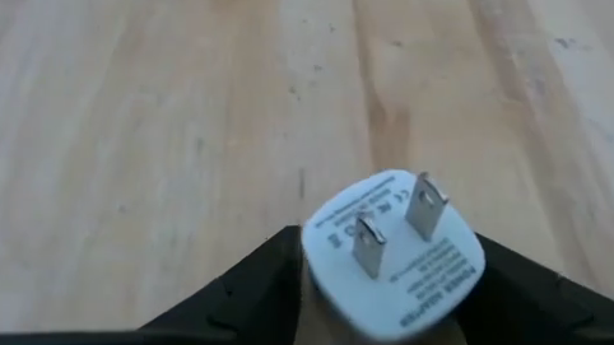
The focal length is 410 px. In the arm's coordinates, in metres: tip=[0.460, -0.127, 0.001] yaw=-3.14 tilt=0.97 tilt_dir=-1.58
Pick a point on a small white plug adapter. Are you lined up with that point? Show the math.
Small white plug adapter: at (391, 251)
Going straight down, the gripper lands at: (370, 240)
Offset right in the image ≈ 0.001 m
Offset up in the image ≈ -0.014 m
Image right, in the arm's axes = (cos(yaw), sin(yaw)) = (cos(-3.14), sin(-3.14)) = (-1.000, -0.002)
Image up, in the arm's axes = (-sin(yaw), cos(yaw)) = (0.002, -1.000)
Move = offset right * image right + offset up * image up = 0.001 * (-1.000, -0.002) + (-0.014) * (0.002, -1.000) = (-0.001, 0.014) m
Goal = tip + move = (0.460, -0.127) + (-0.001, 0.014) = (0.459, -0.113) m
Distance to move = sqrt((-0.001)^2 + 0.014^2) = 0.014 m
Lined up (within 0.02 m)? 0.014 < 0.02, so yes
